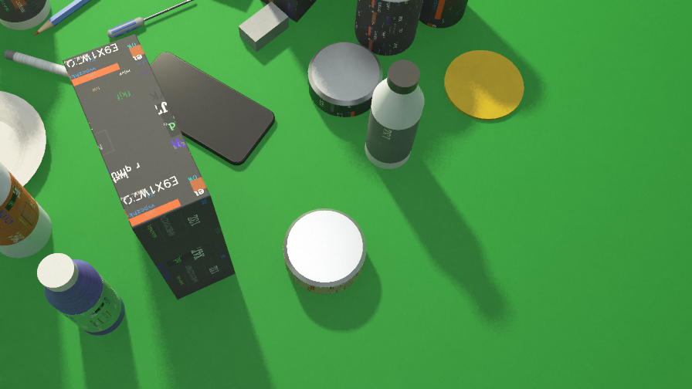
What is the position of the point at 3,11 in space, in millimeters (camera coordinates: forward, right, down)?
(836, -391, -209)

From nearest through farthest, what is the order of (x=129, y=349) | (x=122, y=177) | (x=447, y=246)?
(x=122, y=177) → (x=129, y=349) → (x=447, y=246)

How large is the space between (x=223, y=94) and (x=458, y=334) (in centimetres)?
37.3

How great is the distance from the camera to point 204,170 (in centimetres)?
80.9

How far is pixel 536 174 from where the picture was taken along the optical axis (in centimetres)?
82.6

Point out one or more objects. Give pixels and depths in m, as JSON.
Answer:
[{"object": "marker", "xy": [35, 62], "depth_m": 0.840}, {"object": "block", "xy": [263, 26], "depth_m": 0.861}, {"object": "bottle", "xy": [80, 294], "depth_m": 0.633}, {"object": "screwdriver", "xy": [137, 22], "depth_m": 0.869}]

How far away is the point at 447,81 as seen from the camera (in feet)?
2.833

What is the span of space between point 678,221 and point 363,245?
1.170 ft

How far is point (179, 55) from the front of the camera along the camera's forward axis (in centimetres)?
86.6

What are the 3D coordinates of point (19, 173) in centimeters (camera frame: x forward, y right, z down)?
(78.5, -35.0, -2.3)

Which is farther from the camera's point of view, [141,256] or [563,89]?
[563,89]

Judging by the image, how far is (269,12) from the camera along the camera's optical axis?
0.870 meters

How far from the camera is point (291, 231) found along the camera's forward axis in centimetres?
74.9

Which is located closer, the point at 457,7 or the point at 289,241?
the point at 289,241

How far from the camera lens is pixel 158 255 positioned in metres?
0.626

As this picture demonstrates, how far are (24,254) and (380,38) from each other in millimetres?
451

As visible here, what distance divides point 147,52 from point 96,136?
1.001ft

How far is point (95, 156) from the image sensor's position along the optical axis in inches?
31.87
